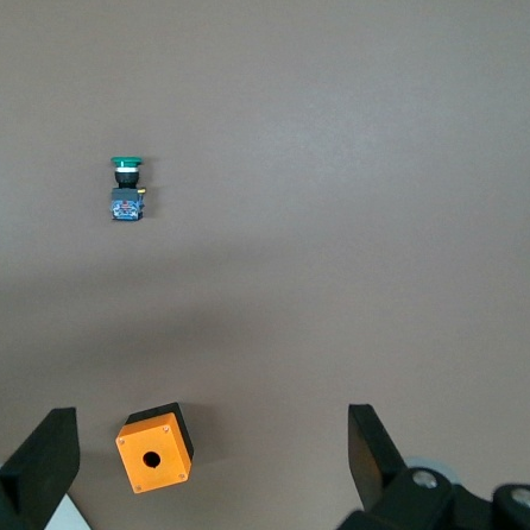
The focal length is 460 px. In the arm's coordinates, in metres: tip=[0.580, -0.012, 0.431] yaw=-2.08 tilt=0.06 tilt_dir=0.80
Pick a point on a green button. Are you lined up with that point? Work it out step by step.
Green button: at (126, 189)
Spot straight below the gripper: (252, 258)
Error right in the picture ≈ -0.154 m
Error up in the picture ≈ 0.091 m
Picture right, in the arm's axes = (cos(yaw), sin(yaw)) = (cos(-2.08), sin(-2.08)) = (-0.487, -0.873)
Picture up, in the arm's axes = (-sin(yaw), cos(yaw)) = (0.873, -0.487)
Move = error right × picture right + error up × picture up = -0.154 × (-0.487, -0.873) + 0.091 × (0.873, -0.487) = (0.154, 0.090) m
Goal = tip + move = (0.580, -0.012) + (0.154, 0.090) = (0.734, 0.078) m
Length of the move = √(0.154² + 0.090²) = 0.178 m
Lined up (within 0.02 m)? 0.178 ≥ 0.02, so no
